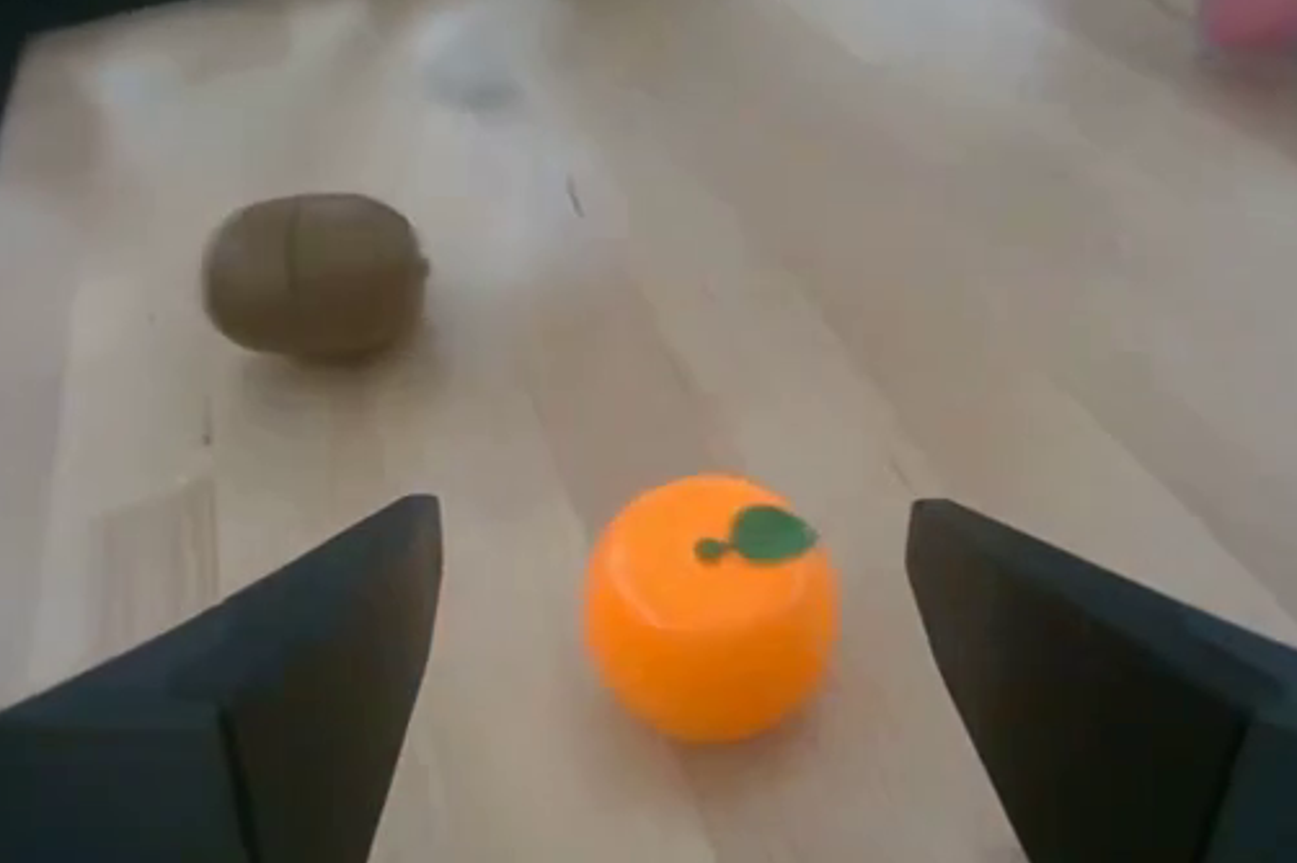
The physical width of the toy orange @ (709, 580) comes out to 4.8 cm.
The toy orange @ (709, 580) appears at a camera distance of 15.6 cm.
